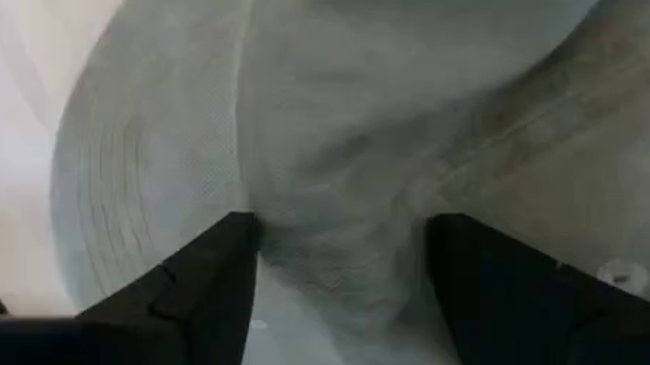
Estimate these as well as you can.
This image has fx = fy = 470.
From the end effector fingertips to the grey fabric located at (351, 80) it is 35 mm.
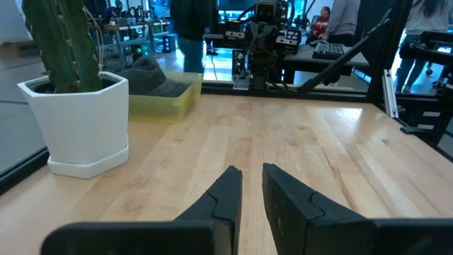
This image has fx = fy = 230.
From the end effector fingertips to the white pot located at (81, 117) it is 301 mm.
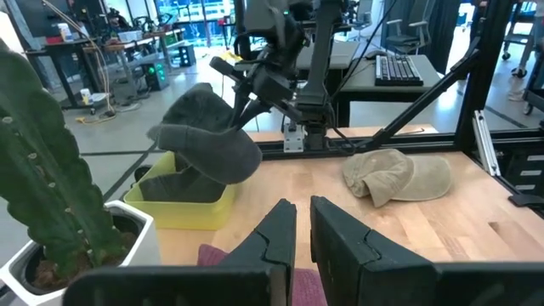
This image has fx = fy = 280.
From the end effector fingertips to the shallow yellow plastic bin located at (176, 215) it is 429 mm.
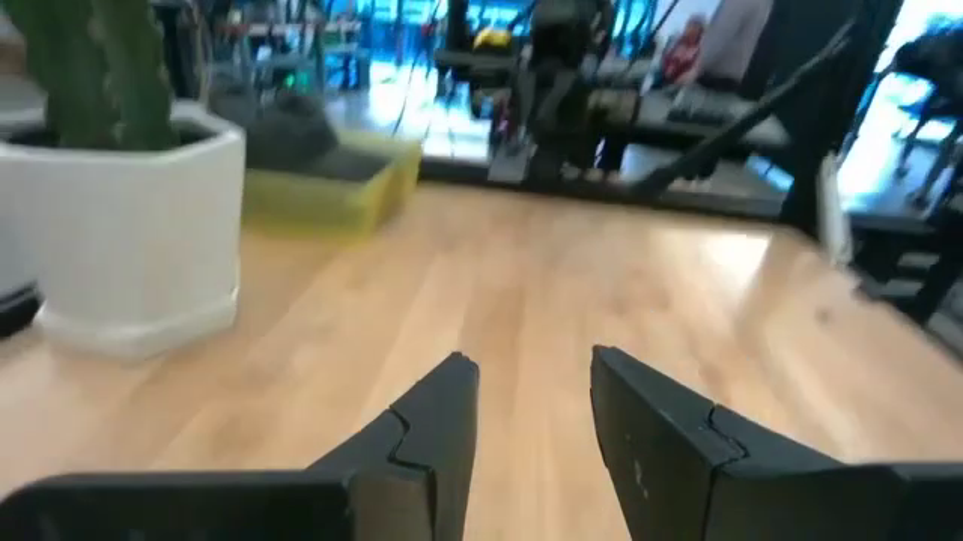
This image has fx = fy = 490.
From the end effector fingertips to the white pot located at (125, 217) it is 280 mm.
